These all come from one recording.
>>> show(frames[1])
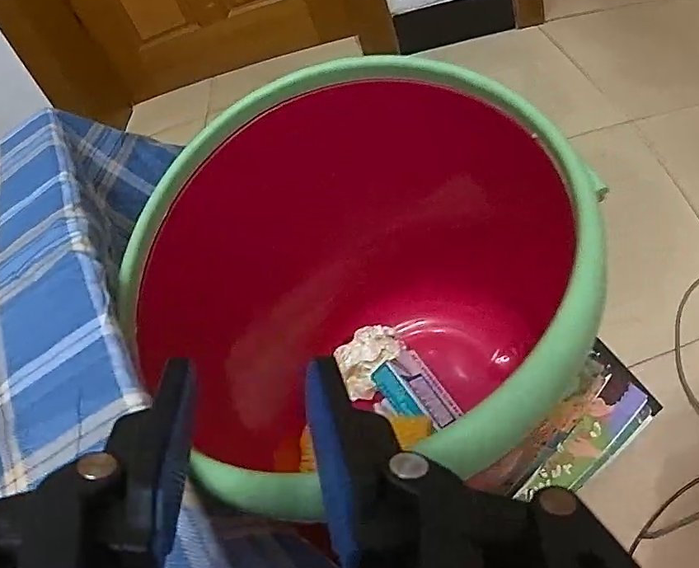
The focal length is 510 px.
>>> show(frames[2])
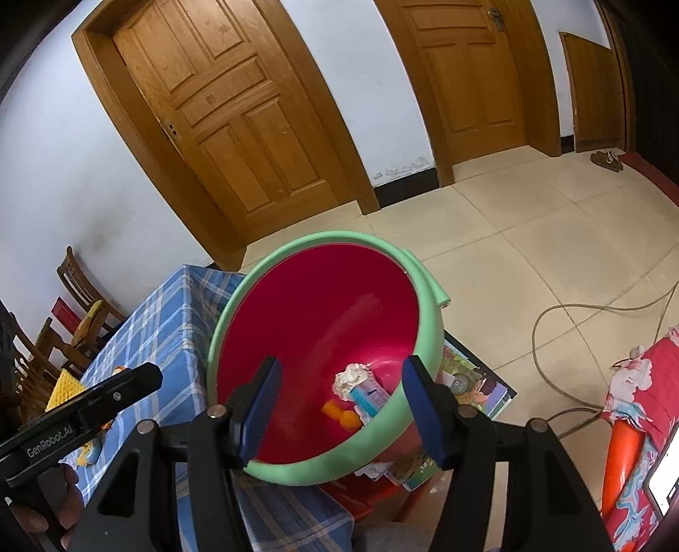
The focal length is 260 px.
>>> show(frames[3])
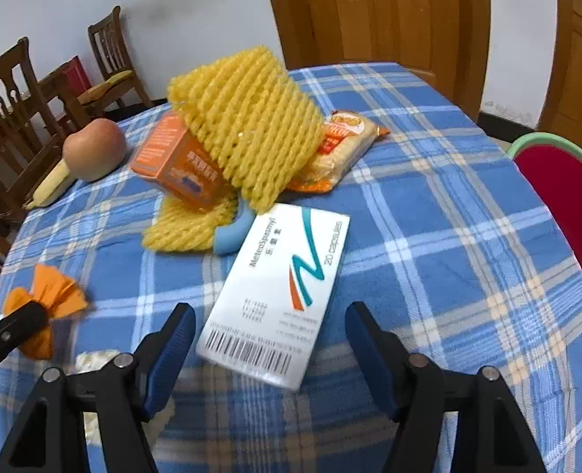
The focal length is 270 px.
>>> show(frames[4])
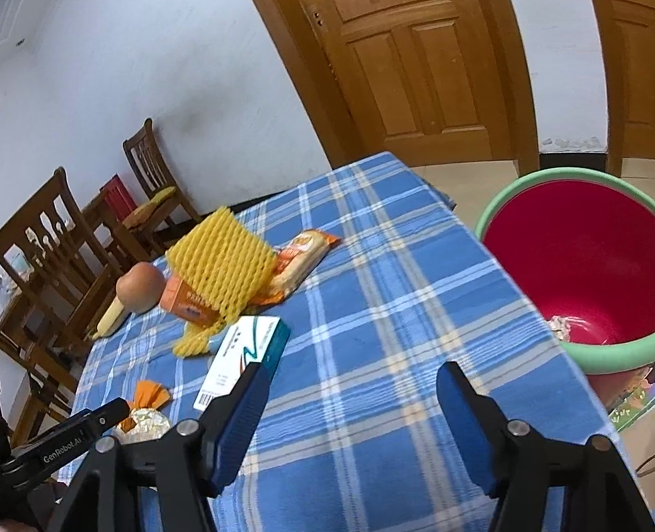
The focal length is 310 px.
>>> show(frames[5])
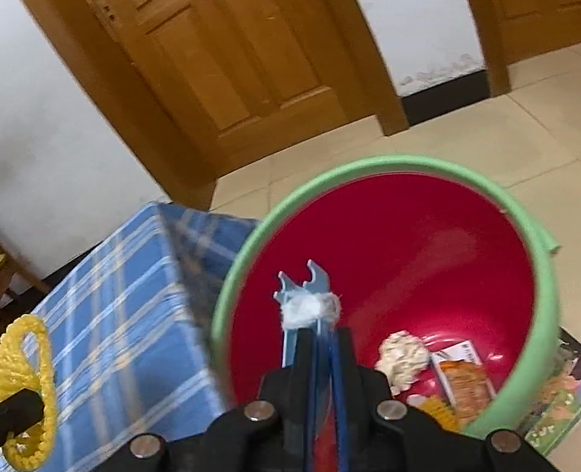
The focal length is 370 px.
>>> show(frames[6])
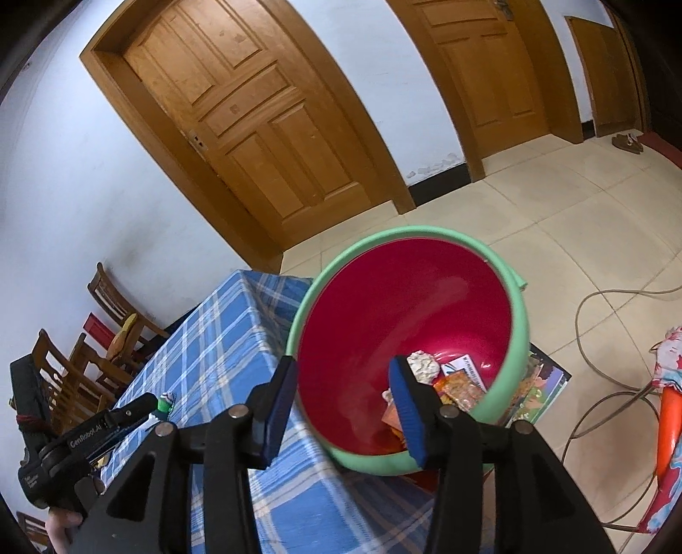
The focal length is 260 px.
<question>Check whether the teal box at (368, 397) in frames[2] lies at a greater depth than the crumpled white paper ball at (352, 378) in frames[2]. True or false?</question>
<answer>false</answer>
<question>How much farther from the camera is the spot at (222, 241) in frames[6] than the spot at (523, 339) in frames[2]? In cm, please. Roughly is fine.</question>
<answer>76 cm</answer>
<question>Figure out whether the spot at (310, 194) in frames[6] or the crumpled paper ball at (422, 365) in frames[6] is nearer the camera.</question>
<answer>the crumpled paper ball at (422, 365) in frames[6]</answer>
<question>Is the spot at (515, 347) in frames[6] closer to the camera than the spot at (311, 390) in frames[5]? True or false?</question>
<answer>false</answer>
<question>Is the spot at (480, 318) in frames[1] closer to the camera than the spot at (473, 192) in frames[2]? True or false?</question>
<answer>true</answer>
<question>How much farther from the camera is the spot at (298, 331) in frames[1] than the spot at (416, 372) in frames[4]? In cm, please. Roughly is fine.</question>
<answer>24 cm</answer>
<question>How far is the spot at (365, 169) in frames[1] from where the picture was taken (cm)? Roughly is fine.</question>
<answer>33 cm</answer>
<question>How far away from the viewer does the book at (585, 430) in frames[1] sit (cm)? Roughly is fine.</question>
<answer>38 cm</answer>
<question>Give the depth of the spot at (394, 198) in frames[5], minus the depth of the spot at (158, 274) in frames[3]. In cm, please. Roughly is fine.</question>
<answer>14 cm</answer>
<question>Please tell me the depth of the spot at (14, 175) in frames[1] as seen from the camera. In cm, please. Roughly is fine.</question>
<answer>31 cm</answer>
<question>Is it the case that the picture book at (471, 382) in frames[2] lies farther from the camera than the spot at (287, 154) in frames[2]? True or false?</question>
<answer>false</answer>
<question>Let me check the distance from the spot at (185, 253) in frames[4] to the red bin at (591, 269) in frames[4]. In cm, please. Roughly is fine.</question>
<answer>48 cm</answer>
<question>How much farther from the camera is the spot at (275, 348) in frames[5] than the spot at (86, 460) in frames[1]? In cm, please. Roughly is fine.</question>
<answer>25 cm</answer>
